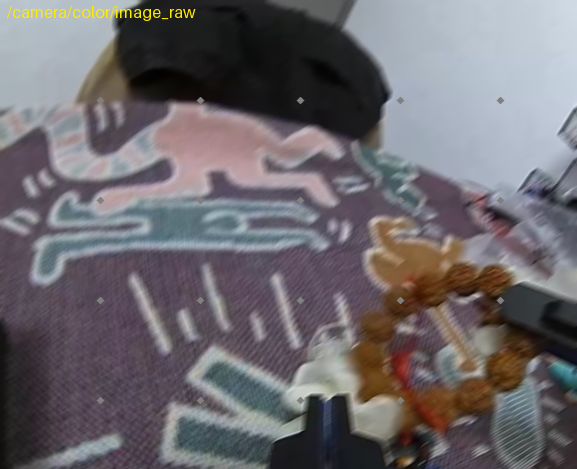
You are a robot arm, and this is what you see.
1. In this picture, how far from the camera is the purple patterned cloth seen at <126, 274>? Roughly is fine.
about 218 millimeters
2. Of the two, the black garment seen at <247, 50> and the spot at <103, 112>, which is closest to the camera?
the spot at <103, 112>
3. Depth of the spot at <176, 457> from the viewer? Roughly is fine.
about 140 millimeters
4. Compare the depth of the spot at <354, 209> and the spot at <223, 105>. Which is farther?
the spot at <223, 105>
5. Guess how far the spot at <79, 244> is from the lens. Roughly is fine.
about 225 millimeters
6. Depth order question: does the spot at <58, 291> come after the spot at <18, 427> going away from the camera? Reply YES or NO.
YES
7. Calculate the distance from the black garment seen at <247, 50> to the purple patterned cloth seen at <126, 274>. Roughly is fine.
about 465 millimeters
